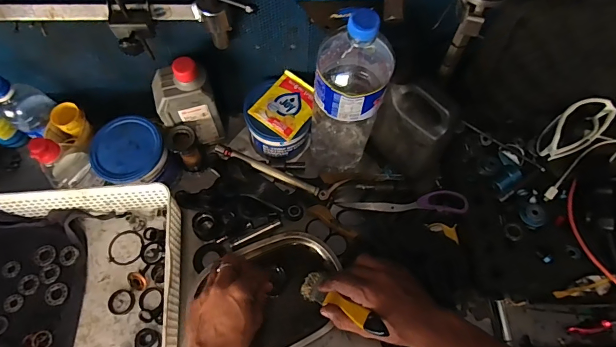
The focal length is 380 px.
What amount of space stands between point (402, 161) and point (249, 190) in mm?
243

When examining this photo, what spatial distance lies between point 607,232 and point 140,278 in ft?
2.146

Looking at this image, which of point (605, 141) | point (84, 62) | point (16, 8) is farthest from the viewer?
point (605, 141)

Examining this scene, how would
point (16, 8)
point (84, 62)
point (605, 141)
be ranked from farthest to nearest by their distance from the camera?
point (605, 141) → point (84, 62) → point (16, 8)

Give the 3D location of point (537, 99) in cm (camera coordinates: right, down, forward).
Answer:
(35.8, -11.5, 58.9)

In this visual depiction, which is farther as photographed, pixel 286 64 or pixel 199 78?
pixel 286 64

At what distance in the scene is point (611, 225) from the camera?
0.491 m

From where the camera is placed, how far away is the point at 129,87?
573 millimetres

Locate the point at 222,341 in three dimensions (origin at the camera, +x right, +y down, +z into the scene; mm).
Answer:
(-97, 189, 425)

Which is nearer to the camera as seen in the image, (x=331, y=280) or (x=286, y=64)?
(x=331, y=280)

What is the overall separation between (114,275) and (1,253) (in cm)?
16.1

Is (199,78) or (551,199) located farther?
(551,199)

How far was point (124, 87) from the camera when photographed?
0.572 m

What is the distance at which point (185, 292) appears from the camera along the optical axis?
544 mm

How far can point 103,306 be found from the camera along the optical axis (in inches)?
21.22

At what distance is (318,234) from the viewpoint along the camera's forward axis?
1.986ft

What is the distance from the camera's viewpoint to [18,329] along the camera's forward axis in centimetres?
51.5

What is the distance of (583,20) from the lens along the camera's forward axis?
43.6 centimetres

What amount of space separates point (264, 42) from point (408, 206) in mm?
323

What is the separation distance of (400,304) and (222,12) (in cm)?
39.8

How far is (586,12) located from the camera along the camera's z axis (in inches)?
16.35

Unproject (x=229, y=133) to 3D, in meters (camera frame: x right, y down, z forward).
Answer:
(-0.137, -0.069, 0.658)
